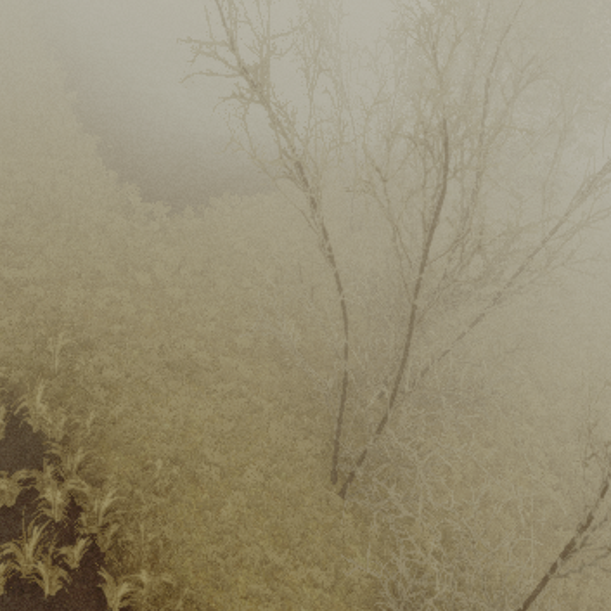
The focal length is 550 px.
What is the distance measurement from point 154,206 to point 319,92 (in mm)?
18021

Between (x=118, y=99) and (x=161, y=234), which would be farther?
(x=118, y=99)

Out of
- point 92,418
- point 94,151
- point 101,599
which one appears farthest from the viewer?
point 94,151

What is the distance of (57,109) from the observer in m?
23.9

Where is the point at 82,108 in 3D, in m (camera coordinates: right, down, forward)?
(-10.85, -9.56, 24.67)

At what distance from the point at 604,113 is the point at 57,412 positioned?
2392 cm

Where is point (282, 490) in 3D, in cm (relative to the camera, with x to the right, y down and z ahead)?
(-65, 432, 1411)

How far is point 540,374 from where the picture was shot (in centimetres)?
1963

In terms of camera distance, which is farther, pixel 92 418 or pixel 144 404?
pixel 144 404

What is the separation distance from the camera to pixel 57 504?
11.6m

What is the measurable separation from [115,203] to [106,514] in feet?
36.8

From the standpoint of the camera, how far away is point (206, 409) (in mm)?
14600

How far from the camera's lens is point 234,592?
40.5ft

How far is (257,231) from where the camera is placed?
20723 mm

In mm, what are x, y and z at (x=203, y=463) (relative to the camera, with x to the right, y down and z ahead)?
(-2504, 3627, 13579)

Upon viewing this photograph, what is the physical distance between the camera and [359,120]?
32.1 meters

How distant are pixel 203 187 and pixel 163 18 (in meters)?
22.2

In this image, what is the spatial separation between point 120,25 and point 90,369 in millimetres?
29300

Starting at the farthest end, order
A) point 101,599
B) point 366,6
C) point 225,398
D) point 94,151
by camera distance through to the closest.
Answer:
point 366,6 > point 94,151 > point 225,398 > point 101,599

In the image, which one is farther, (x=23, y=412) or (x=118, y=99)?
(x=118, y=99)

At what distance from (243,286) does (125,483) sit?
7.64 m

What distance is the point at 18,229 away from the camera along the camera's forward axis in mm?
17494

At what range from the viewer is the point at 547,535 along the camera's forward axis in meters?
15.3
